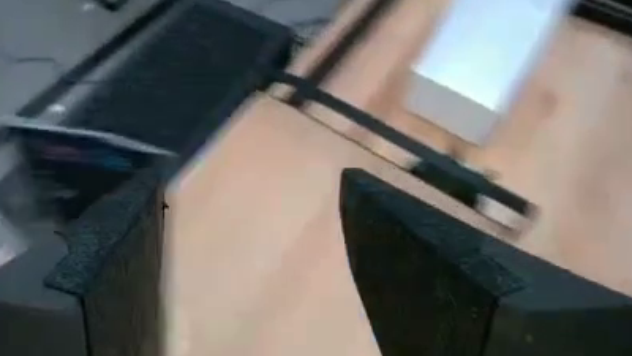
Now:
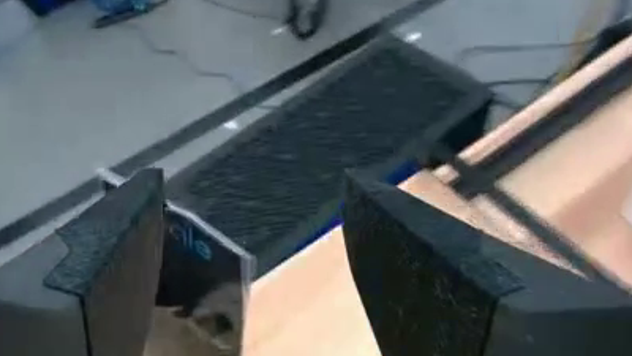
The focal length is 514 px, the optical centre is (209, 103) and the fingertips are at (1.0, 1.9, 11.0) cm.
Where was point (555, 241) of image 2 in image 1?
[374, 124]
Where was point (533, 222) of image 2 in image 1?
[355, 112]
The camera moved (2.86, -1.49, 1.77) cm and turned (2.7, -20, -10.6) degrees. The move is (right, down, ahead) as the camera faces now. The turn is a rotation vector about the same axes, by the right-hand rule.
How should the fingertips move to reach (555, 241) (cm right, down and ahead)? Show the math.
In image 1: (374, 124)
Lens distortion: too large to triangulate
Estimated depth ≈ 27.1 cm
Right of the camera ≈ 18.5 cm
Down from the camera ≈ 7.4 cm
From the fingertips = (right, down, depth) − fingertips = (18.5, 7.4, 27.1) − (1.0, 1.9, 11.0) = (17.5, 5.5, 16.1) cm
Between the fingers? no
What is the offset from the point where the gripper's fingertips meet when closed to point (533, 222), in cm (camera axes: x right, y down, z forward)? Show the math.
In image 1: (355, 112)
Lens distortion: small, but there's too little parallax to triangulate reliably
Estimated depth ≈ 28.0 cm
Right of the camera ≈ 17.9 cm
Down from the camera ≈ 6.6 cm
From the fingertips = (right, down, depth) − fingertips = (17.9, 6.6, 28.0) − (1.0, 1.9, 11.0) = (16.9, 4.7, 17.0) cm
Between the fingers? no
